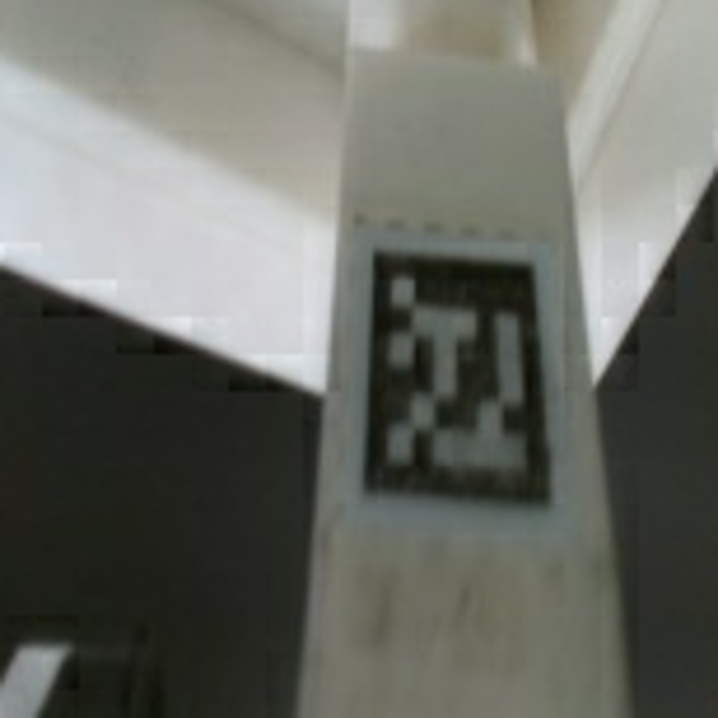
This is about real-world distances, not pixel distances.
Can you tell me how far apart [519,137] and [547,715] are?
0.04m

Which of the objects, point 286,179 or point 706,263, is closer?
point 286,179

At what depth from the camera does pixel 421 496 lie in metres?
0.07

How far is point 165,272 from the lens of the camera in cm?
13.3

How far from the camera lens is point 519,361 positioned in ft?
0.27

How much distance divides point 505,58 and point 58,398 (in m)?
0.14

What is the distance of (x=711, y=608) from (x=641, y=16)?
171 millimetres

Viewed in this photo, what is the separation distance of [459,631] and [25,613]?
0.21 metres

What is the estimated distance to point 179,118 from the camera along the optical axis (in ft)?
0.41

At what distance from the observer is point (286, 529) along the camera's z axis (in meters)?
0.22

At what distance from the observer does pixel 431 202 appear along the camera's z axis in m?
0.09

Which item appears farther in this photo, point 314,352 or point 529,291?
point 314,352

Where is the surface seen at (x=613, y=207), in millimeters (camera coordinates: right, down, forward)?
(45, -15, 126)

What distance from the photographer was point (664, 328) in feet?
0.60

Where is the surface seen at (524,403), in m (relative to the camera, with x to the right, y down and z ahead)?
(0.018, 0.003, 0.080)

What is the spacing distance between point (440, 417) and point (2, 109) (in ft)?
0.26

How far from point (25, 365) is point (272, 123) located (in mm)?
94

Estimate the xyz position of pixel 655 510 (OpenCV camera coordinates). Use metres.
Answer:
(0.089, 0.026, 0.217)

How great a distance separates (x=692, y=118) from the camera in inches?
4.59

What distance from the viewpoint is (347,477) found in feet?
0.25

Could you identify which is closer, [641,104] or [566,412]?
[566,412]

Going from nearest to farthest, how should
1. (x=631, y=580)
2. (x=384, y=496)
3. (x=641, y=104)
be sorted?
(x=384, y=496) → (x=641, y=104) → (x=631, y=580)

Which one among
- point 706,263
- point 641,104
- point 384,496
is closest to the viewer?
point 384,496
